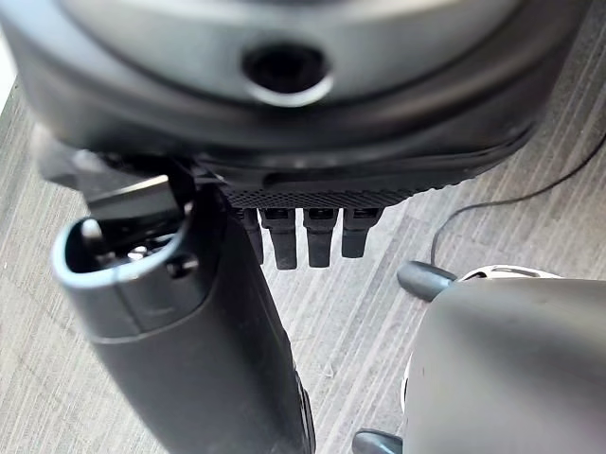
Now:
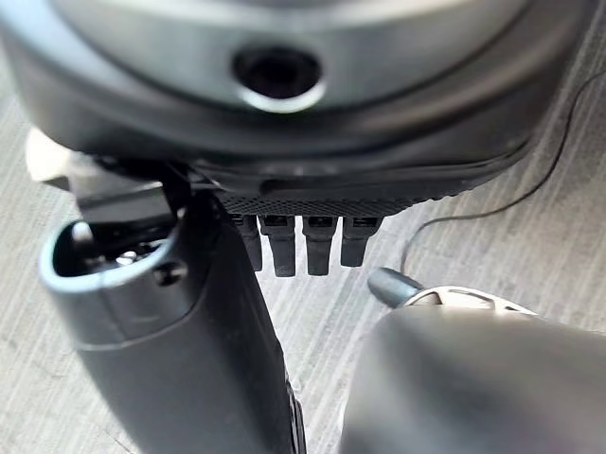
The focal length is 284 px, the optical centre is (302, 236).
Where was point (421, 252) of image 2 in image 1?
[456, 240]
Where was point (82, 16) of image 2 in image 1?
moved
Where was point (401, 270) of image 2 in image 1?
[431, 262]
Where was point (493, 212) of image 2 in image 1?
[533, 195]
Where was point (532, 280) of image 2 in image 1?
[577, 267]
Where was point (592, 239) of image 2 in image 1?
out of view
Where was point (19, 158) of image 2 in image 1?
hidden
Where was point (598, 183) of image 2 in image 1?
out of view
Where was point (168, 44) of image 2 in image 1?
moved
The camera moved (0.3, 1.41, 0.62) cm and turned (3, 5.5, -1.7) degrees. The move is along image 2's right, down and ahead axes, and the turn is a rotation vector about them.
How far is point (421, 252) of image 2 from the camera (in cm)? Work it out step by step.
Match in image 1: (456, 240)
Lens distortion: small
Without the rotation = (456, 240) rotated by (-3, -5.5, 1.7) degrees = (422, 258)
Parallax in y = 258 - 252 = 6 px, too small to triangulate
Depth by eye ≈ 58.4 cm
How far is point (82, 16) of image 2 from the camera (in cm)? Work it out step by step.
Match in image 1: it moved, so can't triangulate
Depth by eye ≈ 3.9 cm
